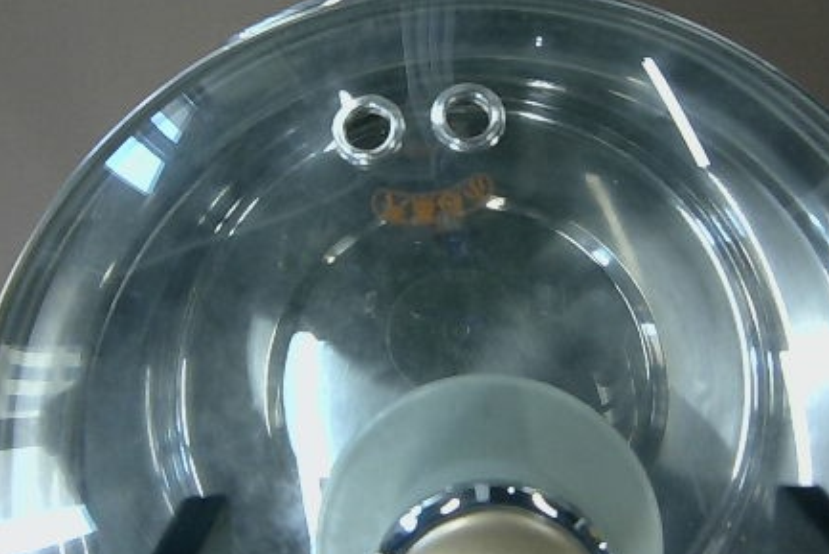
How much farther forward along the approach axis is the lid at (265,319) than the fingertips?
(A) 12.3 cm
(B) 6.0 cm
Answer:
(A)
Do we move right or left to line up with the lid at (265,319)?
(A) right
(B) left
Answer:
(B)
